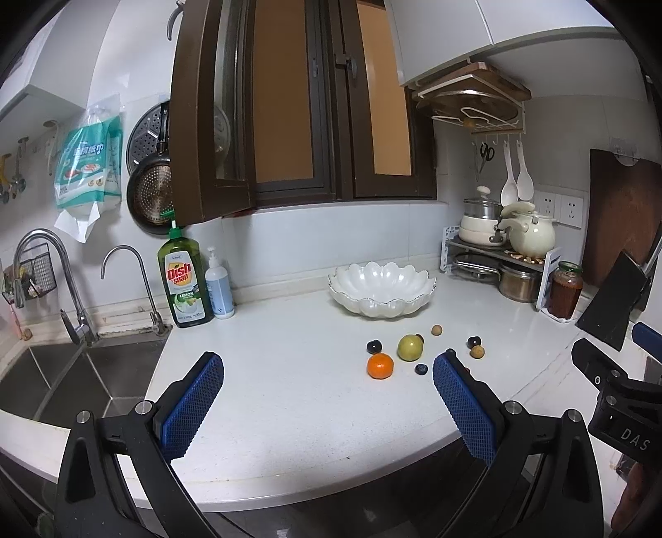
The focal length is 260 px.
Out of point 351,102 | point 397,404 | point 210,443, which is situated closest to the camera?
point 210,443

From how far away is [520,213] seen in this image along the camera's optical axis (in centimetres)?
56.4

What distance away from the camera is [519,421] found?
56 mm

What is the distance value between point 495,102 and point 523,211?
0.31 meters

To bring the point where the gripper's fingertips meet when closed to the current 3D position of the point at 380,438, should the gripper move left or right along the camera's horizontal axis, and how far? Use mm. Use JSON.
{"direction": "right", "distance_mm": 70}

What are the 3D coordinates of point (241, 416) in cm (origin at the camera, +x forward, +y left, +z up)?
(32.8, 13.1, -20.4)

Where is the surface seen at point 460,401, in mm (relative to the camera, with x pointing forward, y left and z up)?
(82, -52, -47)

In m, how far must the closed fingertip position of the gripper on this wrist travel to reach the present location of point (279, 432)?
0.25

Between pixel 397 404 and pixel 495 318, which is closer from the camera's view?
pixel 397 404

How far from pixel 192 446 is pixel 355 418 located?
9.39 inches

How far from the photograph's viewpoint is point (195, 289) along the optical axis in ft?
1.86

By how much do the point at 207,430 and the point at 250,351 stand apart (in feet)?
0.69

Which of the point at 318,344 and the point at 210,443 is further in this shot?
the point at 318,344

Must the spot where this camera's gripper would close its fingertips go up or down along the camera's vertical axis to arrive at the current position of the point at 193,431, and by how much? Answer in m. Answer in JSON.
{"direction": "down", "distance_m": 0.024}

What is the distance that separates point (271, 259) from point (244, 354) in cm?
31.7

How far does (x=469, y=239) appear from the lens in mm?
721

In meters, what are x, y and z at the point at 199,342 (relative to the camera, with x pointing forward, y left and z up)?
(0.522, 0.297, -0.142)

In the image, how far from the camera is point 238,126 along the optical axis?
1.766ft

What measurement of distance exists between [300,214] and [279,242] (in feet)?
0.33

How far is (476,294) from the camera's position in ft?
2.22

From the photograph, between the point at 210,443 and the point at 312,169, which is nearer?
the point at 210,443

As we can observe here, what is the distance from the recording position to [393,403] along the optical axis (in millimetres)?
343

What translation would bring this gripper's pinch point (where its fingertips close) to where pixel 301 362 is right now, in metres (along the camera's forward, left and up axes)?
(0.324, 0.048, -0.117)

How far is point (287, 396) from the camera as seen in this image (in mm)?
372

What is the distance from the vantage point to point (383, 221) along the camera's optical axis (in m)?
0.79

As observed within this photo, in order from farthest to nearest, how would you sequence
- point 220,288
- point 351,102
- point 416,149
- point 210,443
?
point 416,149 → point 351,102 → point 220,288 → point 210,443

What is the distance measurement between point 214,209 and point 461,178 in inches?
34.18
